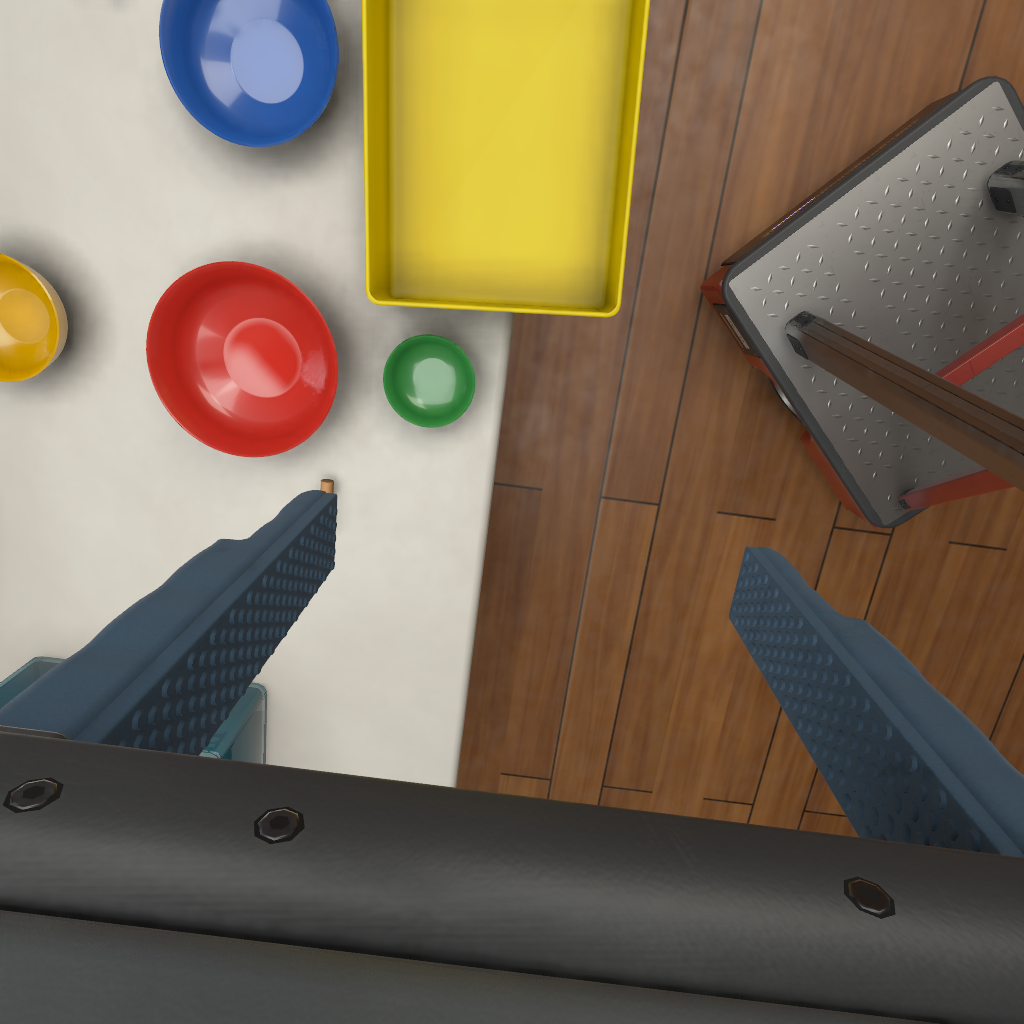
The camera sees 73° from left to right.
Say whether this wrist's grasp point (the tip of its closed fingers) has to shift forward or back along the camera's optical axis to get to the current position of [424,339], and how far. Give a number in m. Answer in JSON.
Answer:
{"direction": "forward", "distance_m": 0.459}

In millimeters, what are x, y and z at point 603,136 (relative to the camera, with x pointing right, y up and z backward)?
(83, 342, -629)

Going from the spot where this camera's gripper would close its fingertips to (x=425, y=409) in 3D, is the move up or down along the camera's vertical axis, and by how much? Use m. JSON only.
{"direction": "up", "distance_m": 0.118}

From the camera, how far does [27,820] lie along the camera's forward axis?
0.064 meters

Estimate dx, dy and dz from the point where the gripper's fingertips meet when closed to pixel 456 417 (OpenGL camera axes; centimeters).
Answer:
(-6.2, 10.6, -47.2)

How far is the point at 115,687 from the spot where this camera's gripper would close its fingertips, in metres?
0.126

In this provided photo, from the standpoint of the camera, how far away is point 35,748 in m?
0.073

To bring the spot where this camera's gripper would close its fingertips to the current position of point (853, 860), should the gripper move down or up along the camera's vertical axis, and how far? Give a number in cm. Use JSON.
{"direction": "down", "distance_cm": 2.3}

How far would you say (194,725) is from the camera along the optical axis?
0.120 m

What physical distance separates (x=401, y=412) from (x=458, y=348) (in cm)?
8.5

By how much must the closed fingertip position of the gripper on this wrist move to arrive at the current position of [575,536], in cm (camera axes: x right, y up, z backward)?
(13.5, -4.2, -134.1)

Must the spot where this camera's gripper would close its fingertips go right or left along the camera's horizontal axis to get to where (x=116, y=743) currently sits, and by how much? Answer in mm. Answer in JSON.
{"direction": "left", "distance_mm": 62}

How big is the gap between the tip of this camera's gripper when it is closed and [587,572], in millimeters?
1383

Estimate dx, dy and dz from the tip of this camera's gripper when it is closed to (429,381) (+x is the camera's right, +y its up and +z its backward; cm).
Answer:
(-9.1, 14.5, -49.1)

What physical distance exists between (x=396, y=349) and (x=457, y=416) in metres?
0.086

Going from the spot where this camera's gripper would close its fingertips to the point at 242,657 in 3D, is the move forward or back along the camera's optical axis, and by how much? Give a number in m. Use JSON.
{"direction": "back", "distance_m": 0.069}

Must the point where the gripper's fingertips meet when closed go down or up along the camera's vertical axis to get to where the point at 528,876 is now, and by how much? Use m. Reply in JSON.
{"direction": "down", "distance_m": 0.021}

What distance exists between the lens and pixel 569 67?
2.010ft

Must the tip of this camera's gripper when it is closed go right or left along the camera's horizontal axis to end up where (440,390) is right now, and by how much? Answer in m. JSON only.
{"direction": "left", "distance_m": 0.080}

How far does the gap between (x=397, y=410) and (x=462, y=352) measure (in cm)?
8.6
